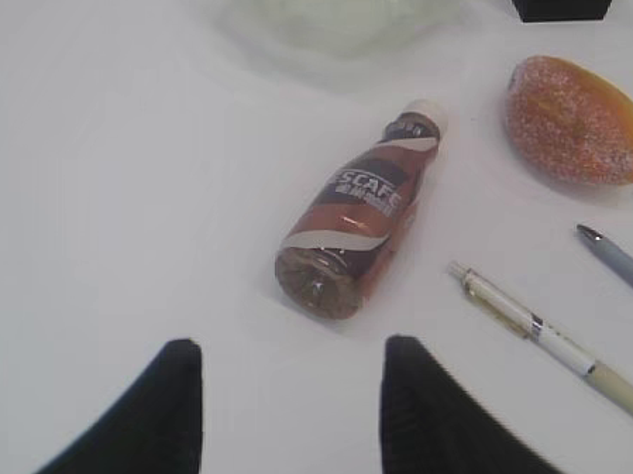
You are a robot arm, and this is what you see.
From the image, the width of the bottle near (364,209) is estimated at 5.3 centimeters.
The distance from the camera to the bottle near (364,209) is 38.7 centimeters.
